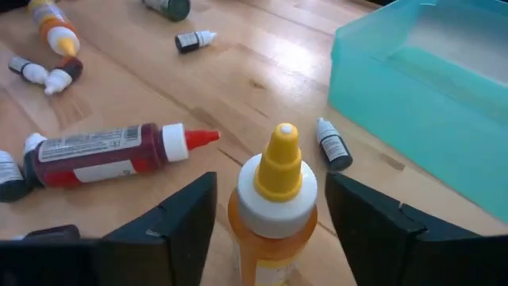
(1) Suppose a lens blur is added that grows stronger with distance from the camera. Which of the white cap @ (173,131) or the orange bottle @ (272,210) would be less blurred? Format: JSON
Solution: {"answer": "the orange bottle"}
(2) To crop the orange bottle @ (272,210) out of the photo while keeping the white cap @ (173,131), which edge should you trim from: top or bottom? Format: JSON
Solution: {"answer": "bottom"}
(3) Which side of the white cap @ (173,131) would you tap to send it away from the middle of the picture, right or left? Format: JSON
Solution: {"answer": "right"}
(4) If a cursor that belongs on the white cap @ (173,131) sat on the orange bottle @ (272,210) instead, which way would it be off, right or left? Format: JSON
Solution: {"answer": "right"}
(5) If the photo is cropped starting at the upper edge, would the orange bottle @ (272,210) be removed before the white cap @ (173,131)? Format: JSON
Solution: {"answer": "no"}
